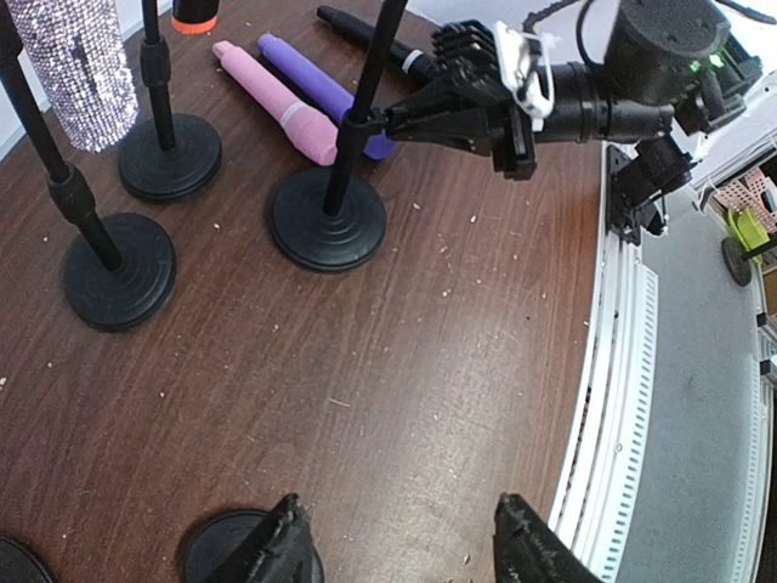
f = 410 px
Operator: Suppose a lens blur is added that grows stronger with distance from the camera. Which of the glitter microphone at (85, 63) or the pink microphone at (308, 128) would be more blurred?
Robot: the pink microphone
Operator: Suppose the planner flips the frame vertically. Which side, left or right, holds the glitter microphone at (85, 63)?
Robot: left
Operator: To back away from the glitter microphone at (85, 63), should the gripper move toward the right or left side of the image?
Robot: right
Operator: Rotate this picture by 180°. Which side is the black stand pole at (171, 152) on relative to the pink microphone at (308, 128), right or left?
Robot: right
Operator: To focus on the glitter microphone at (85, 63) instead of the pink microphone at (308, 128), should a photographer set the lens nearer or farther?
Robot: nearer
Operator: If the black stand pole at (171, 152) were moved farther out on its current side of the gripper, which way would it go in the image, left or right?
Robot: left
